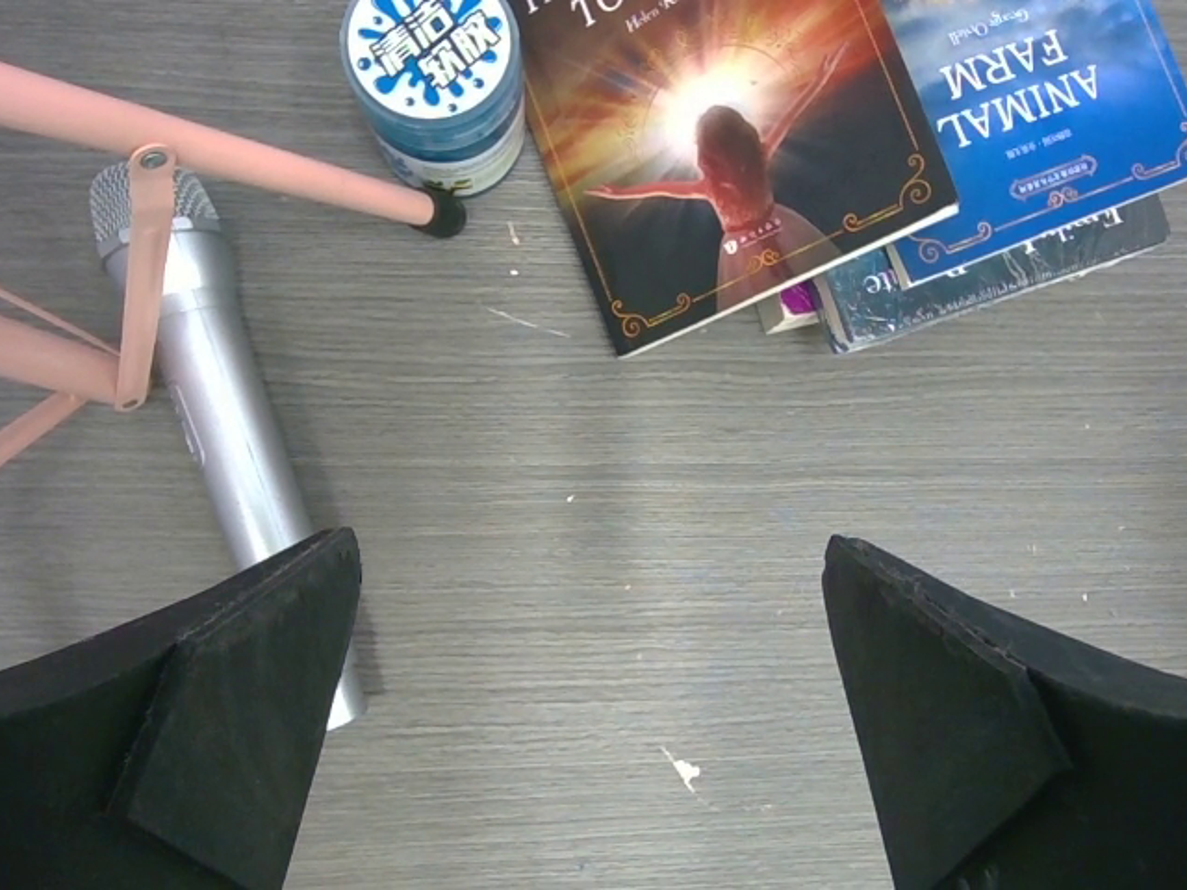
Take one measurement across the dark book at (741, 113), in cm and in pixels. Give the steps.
Real size: about 14.5 cm
Edge pixels: (554, 185), (898, 53)
Size in the image = sqrt((898 - 554)^2 + (185 - 53)^2) = 368 px
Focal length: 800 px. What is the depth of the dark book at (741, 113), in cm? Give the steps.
Depth = focal length * real size / size in the image = 800 * 14.5 / 368 = 31.5 cm
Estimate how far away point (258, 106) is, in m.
0.350
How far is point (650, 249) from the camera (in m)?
0.335
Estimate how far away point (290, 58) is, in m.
0.353
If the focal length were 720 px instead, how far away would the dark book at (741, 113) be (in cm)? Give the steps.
Depth = focal length * real size / size in the image = 720 * 14.5 / 368 = 28.4 cm
